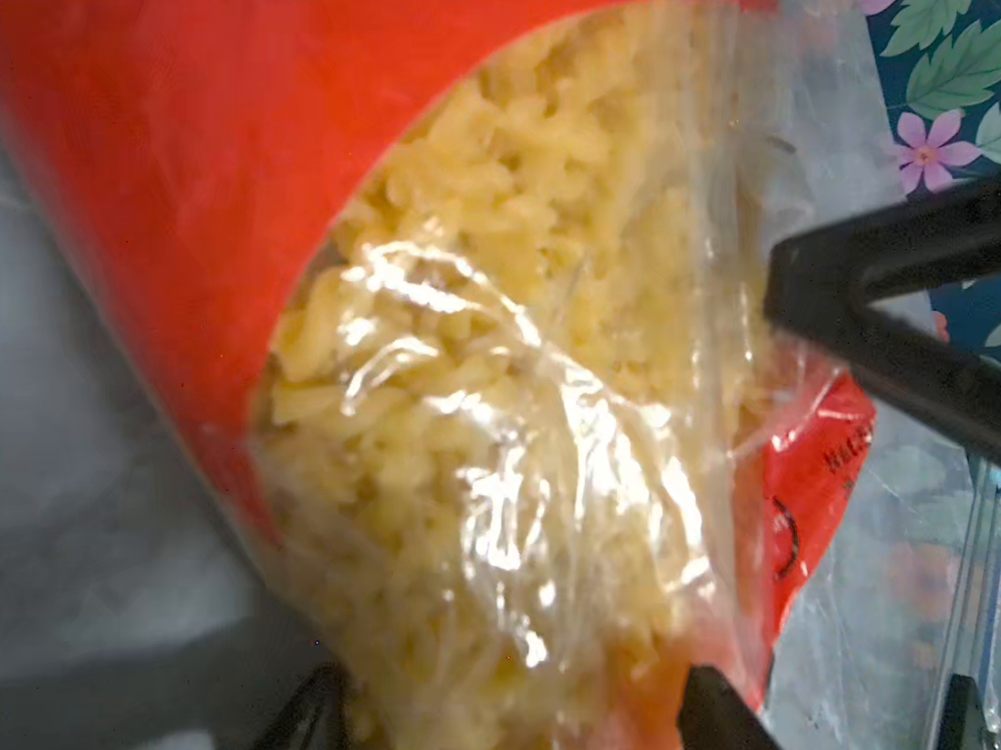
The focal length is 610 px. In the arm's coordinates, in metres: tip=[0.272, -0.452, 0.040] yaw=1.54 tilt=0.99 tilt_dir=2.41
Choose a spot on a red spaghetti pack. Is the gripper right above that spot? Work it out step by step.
Red spaghetti pack: at (366, 52)
Where the gripper would land: (518, 707)
Gap right in the image ≈ -0.045 m
Gap up in the image ≈ 0.071 m
Image right, in the arm's axes = (cos(yaw), sin(yaw)) = (cos(1.54), sin(1.54)) = (0.031, 1.000)
Image up, in the arm's axes = (-sin(yaw), cos(yaw)) = (-1.000, 0.031)
Move = gap right × image right + gap up × image up = -0.045 × (0.031, 1.000) + 0.071 × (-1.000, 0.031) = (-0.072, -0.043) m
Target = tip + move = (0.272, -0.452) + (-0.072, -0.043) = (0.200, -0.495) m
Distance to move = √((-0.072)² + (-0.043)²) = 0.084 m
Lined up (within 0.02 m)? 0.084 ≥ 0.02, so no
